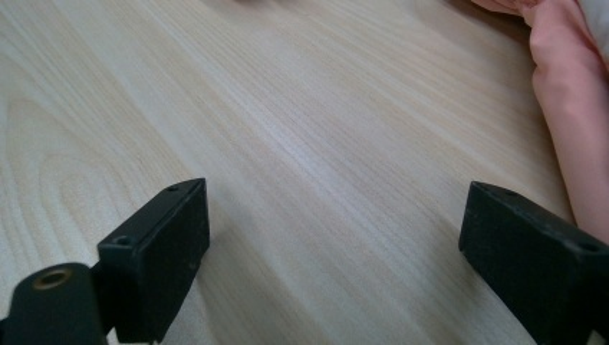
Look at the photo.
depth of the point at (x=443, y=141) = 0.121m
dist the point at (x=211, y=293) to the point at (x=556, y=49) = 0.135m
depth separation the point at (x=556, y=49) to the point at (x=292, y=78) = 0.035m
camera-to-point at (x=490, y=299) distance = 0.093m
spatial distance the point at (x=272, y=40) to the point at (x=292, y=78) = 0.026m
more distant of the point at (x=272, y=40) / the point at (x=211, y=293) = The point at (x=272, y=40)
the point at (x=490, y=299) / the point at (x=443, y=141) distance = 0.057m
